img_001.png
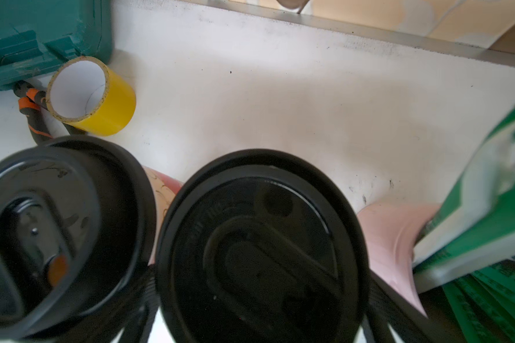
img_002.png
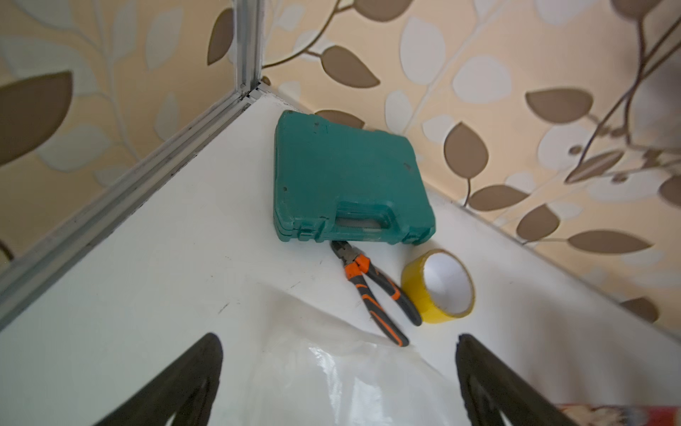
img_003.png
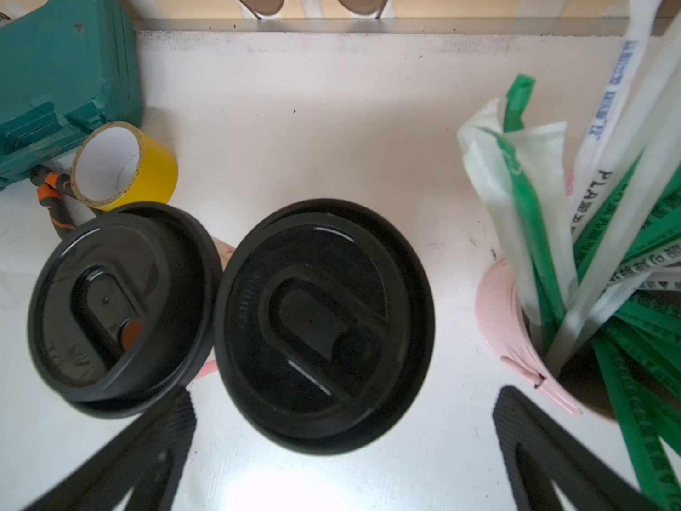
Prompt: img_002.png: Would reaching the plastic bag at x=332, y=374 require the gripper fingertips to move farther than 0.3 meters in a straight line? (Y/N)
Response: N

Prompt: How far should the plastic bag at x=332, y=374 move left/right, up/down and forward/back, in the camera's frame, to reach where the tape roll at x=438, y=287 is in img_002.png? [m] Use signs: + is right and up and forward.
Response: +0.158, +0.061, +0.098

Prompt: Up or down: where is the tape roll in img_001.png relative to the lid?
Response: up

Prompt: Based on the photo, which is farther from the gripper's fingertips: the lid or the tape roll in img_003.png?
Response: tape roll

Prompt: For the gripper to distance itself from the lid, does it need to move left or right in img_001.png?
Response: right

